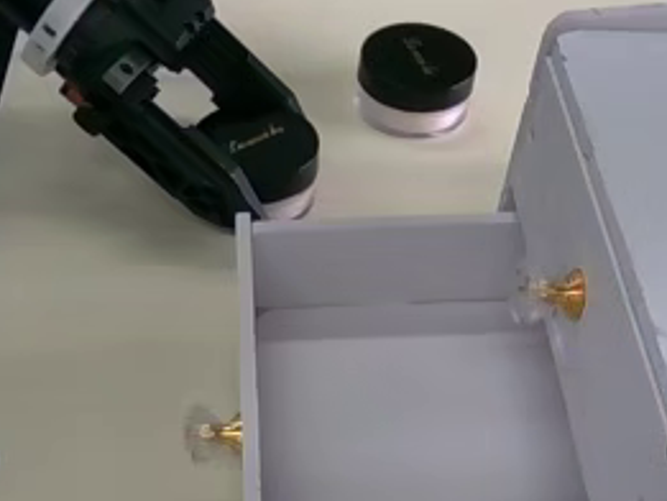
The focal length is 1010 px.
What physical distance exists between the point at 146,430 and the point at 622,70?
18.6 centimetres

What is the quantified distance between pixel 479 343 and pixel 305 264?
0.07 meters

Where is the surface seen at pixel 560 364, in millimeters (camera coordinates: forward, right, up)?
(287, 64, -33)

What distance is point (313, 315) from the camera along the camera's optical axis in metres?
0.36

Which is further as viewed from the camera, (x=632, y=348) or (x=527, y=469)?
(x=527, y=469)

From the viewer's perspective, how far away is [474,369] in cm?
35.9

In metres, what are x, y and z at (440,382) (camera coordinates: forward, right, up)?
(0.354, 0.037, -0.047)

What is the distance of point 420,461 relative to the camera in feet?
1.08

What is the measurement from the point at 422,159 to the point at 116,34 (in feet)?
0.50

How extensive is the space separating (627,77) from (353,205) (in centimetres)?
15.3

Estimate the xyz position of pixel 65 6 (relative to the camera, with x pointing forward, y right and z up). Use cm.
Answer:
(36.4, -9.7, 8.7)

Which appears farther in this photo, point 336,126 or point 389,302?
point 336,126

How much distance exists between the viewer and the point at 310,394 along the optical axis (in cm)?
34.7

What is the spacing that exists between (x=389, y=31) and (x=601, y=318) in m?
0.25

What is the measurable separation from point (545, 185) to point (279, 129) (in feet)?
0.44

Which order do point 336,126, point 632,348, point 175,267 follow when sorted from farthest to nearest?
point 336,126 → point 175,267 → point 632,348

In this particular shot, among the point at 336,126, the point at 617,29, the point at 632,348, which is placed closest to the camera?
the point at 632,348

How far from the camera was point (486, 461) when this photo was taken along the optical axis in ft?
1.09

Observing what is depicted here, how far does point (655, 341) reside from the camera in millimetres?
229

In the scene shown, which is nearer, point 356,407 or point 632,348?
point 632,348

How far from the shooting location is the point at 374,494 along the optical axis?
32.1 centimetres

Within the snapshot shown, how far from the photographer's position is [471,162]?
0.46 meters

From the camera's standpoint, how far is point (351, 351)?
0.36m
